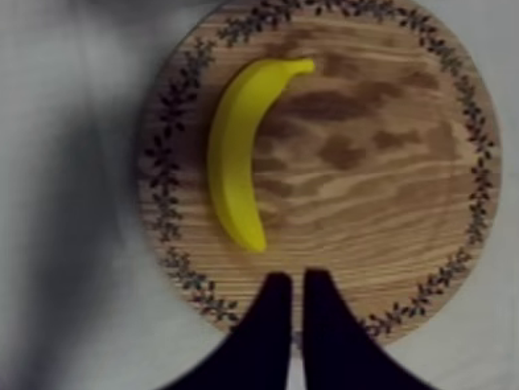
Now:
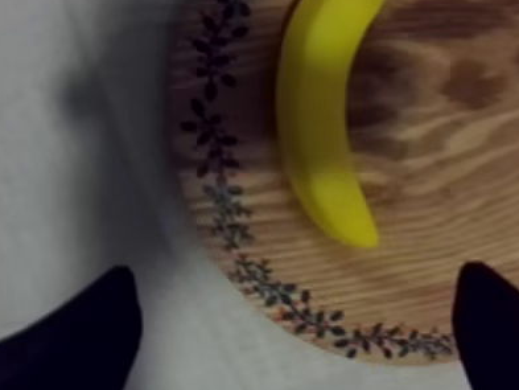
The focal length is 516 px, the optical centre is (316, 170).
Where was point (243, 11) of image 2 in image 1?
[195, 84]
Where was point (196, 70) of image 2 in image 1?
[160, 117]
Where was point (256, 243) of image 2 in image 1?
[182, 240]
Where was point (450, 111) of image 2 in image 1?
[324, 169]
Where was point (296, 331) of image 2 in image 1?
[202, 312]
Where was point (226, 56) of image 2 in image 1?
[181, 111]
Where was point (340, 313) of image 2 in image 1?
[235, 303]
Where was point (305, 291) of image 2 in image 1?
[212, 282]
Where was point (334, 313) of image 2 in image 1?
[231, 303]
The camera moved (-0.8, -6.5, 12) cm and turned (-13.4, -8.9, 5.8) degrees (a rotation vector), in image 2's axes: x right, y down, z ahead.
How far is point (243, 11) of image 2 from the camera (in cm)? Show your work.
Match in image 1: (195, 84)
Lens distortion: too large to triangulate
Depth by eye ≈ 22.3 cm
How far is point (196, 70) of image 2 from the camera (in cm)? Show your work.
Match in image 1: (160, 117)
Lens distortion: too large to triangulate
Depth by eye ≈ 22.6 cm
